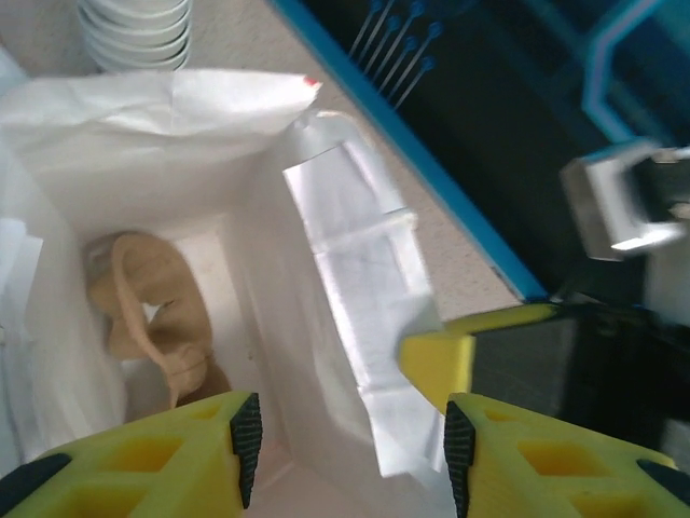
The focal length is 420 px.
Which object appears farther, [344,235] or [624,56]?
[624,56]

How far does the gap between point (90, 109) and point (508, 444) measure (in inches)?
7.32

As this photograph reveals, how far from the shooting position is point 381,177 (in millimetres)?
187

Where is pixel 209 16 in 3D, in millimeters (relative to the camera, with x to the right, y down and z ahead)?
(-186, -332, 571)

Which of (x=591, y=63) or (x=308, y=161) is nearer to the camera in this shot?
(x=308, y=161)

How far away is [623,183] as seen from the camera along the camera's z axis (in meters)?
0.149

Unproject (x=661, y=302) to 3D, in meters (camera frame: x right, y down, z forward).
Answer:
(0.116, 0.016, 0.152)

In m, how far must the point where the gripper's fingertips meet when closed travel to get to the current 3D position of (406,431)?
0.107

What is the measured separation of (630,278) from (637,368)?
47.2cm

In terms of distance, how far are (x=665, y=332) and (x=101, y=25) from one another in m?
0.411

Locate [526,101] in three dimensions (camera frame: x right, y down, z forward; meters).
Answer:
(0.219, -0.189, 0.503)

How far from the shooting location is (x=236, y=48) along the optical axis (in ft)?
1.865

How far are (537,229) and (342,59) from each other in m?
0.387

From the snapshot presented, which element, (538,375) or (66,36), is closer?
(538,375)

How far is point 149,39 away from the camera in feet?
1.120

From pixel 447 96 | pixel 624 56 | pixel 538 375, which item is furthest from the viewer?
pixel 447 96

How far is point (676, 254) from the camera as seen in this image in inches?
5.75

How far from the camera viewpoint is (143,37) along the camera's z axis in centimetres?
33.7

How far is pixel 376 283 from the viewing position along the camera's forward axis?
0.188 m

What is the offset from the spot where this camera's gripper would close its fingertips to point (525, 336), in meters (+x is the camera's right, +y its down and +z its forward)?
(0.062, -0.007, 0.054)

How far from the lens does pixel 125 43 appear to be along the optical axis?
34.1 cm

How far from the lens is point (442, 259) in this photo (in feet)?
1.859

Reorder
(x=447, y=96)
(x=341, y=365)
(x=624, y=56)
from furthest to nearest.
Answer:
(x=447, y=96) → (x=624, y=56) → (x=341, y=365)

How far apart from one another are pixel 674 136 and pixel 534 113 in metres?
0.144

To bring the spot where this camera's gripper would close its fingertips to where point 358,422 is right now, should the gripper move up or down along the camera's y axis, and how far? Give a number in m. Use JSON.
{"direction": "down", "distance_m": 0.046}

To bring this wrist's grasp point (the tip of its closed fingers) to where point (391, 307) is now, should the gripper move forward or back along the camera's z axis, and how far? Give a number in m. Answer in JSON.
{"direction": "forward", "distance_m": 0.093}

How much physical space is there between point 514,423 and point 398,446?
0.128 m
